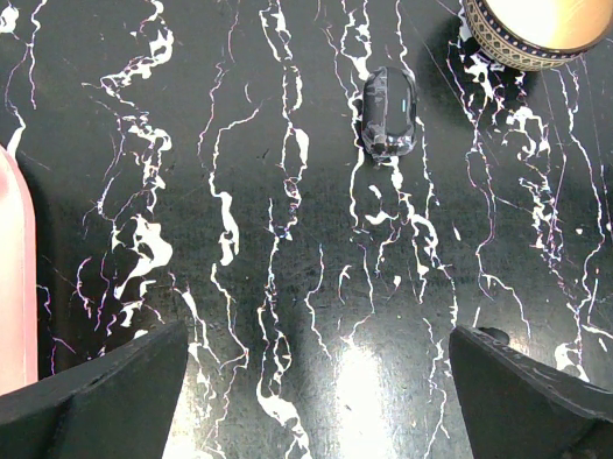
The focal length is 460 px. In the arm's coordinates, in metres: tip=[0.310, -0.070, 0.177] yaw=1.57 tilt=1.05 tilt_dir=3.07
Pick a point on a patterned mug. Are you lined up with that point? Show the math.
Patterned mug: at (540, 26)
Going straight down, the gripper lands at: (286, 342)
Offset right in the image ≈ 0.191 m
Offset up in the image ≈ 0.249 m
Image right, in the arm's axes = (cos(yaw), sin(yaw)) = (cos(1.57), sin(1.57)) = (0.001, 1.000)
Image up, in the arm's axes = (-sin(yaw), cos(yaw)) = (-1.000, 0.001)
Move = offset right × image right + offset up × image up = 0.191 × (0.001, 1.000) + 0.249 × (-1.000, 0.001) = (-0.249, 0.191) m
Target = tip + move = (0.310, -0.070) + (-0.249, 0.191) = (0.061, 0.121) m
Length of the move = √((-0.249)² + 0.191²) = 0.314 m
Lined up (within 0.02 m)? 0.314 ≥ 0.02, so no
